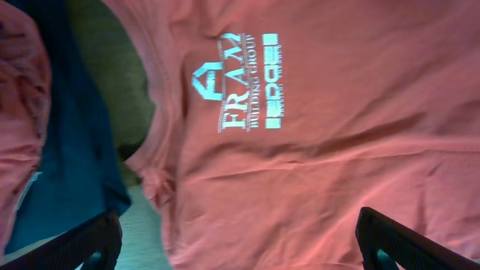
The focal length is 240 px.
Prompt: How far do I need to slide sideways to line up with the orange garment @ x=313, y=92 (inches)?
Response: 3.1 in right

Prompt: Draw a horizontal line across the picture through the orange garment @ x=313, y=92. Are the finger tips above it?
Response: no

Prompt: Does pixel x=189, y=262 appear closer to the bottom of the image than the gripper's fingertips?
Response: yes

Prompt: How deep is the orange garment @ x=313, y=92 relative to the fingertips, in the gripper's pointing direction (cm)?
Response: 18.4 cm

